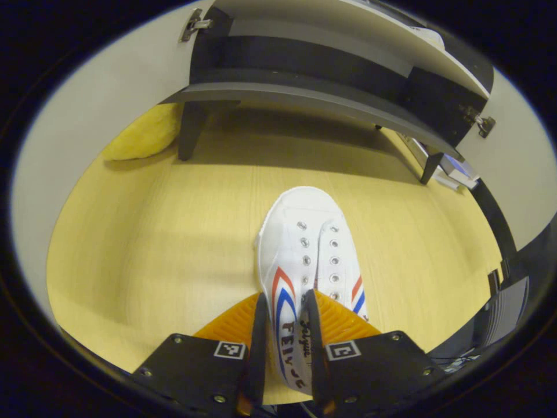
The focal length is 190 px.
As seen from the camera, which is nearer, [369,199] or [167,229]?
[167,229]

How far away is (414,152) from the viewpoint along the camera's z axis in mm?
400

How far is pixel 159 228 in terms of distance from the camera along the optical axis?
179 mm

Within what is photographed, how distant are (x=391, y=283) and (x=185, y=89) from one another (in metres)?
0.348

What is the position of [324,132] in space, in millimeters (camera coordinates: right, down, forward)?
(99, -192, 365)

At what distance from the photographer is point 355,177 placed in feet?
0.924

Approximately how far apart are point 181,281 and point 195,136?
0.682 feet

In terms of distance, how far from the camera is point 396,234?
8.72 inches

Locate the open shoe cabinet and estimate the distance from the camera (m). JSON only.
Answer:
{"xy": [321, 75], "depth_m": 0.328}

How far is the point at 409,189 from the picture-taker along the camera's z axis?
0.298 meters

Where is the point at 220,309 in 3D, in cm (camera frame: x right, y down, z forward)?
(-5.4, 10.4, 14.0)

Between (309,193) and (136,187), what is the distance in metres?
0.240

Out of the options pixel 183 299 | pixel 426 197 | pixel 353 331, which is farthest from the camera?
pixel 426 197

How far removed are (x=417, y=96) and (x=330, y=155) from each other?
1.189ft

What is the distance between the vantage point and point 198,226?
0.190m

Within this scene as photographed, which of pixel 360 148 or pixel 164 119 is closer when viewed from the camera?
pixel 164 119

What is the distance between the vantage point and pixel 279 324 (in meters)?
0.113

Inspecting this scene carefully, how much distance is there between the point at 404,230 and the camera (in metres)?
0.229

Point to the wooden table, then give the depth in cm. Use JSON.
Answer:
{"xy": [148, 232], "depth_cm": 17.4}
